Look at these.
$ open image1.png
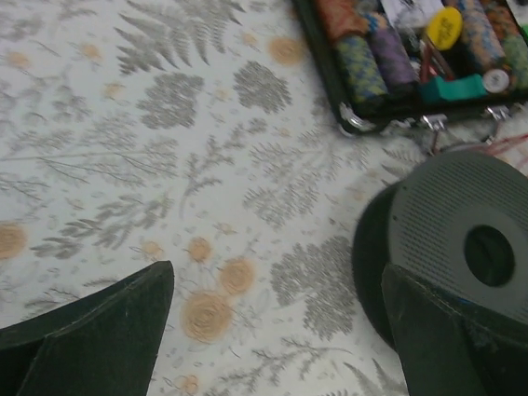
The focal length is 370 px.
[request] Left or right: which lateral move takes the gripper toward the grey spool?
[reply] Right
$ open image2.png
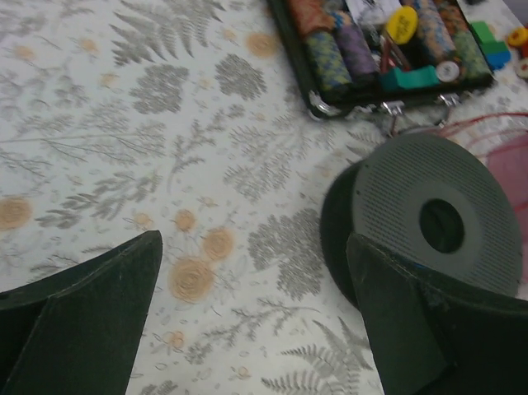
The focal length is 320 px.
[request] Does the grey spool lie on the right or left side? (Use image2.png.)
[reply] Right
